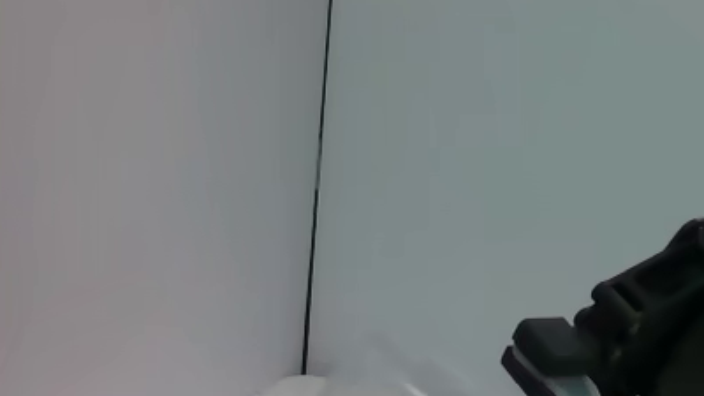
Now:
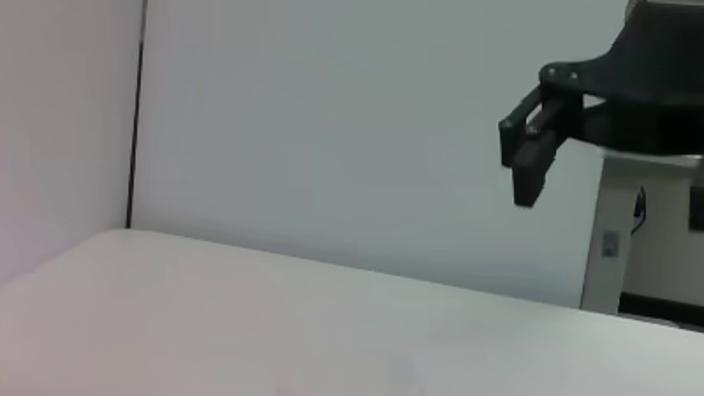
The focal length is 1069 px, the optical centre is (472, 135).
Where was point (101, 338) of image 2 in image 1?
out of view
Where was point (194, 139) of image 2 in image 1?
[367, 282]
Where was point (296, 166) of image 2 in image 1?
[467, 307]
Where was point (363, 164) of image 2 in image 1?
[534, 305]
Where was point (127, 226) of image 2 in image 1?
[302, 368]
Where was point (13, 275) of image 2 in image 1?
out of view
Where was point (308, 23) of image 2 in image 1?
[478, 165]
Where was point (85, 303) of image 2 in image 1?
out of view
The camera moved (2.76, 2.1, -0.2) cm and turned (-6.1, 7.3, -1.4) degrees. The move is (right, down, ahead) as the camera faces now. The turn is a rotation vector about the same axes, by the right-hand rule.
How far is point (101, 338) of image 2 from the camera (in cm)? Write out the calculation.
In image 1: out of view, so can't triangulate
Depth by eye ≈ 70.8 cm
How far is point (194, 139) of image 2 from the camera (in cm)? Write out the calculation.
In image 1: (367, 282)
Lens distortion: small
Without the rotation = (367, 282) rotated by (6.1, -7.3, 1.4) degrees = (226, 165)
Parallax in x = 226 − 194 = 32 px
Pixels from centre = 226 − 472 = -246 px
Depth = (focal length × move right − pixels from centre × move ahead) ÷ parallax = (1069 × 2.76 − (-246) × (-0.2)) ÷ 32 = (2950.44 − 49.2) ÷ 32 = 2901.24 ÷ 32 = 90.7 cm
